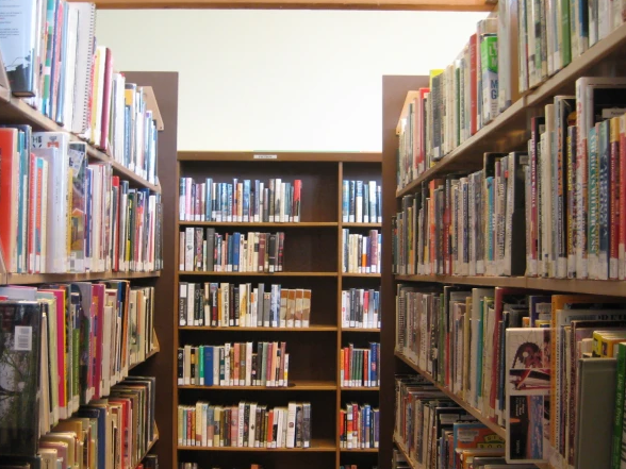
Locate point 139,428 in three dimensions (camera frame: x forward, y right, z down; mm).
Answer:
(2924, -749, 839)

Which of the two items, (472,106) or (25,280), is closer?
(25,280)

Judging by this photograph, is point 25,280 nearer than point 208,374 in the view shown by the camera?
Yes

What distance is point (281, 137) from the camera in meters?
5.04

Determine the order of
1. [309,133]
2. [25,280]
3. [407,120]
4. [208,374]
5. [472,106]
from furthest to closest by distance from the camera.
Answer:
[309,133] → [208,374] → [407,120] → [472,106] → [25,280]

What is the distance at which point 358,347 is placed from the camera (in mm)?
4527

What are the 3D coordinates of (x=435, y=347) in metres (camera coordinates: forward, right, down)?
(2.47, 0.44, 0.41)

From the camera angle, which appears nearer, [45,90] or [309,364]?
[45,90]

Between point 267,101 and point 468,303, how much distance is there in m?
3.35

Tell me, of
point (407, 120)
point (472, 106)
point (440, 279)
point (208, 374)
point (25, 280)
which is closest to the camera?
point (25, 280)

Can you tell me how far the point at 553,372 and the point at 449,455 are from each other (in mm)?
1046

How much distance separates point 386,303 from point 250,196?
1.30m

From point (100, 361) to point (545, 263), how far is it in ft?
4.71

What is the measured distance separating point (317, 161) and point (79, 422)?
2.71 m

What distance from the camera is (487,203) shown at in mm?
1872

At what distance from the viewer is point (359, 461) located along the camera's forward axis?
174 inches

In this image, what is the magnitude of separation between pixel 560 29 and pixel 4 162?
1.19m

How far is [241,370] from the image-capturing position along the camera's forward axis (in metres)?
4.23

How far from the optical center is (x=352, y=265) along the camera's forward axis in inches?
171

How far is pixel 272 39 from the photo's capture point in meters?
5.12

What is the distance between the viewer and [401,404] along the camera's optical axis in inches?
126

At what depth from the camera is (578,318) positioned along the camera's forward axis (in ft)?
4.15

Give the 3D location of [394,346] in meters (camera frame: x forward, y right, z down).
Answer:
(3.44, 0.41, 0.56)
